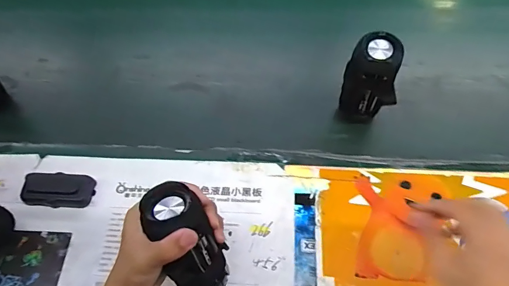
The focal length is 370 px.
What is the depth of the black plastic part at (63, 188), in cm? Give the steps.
Edges: (22, 186), (95, 193)
Real size ~ 11.1 cm
Apparent size = sqrt((95 - 22)**2 + (193 - 186)**2) = 73 px
Depth = focal length * real size / apparent size = 370 * 11.1 / 73 = 56.3 cm
